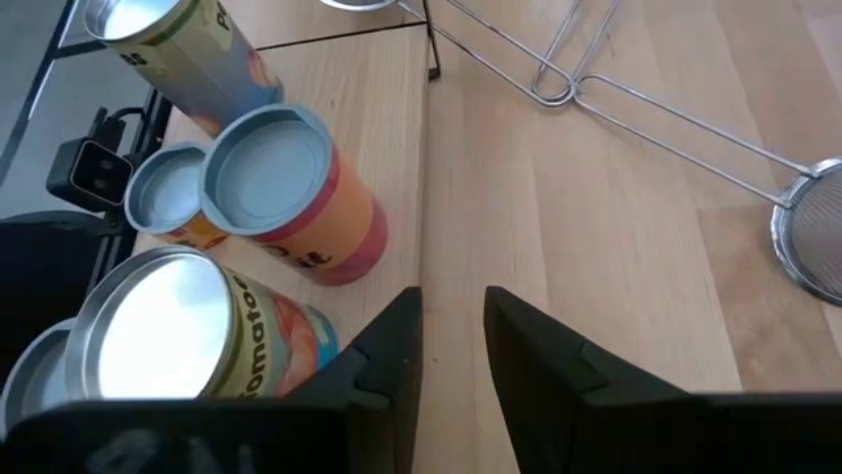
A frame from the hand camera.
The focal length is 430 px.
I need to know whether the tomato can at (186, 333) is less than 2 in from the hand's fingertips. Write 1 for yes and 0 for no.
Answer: 0
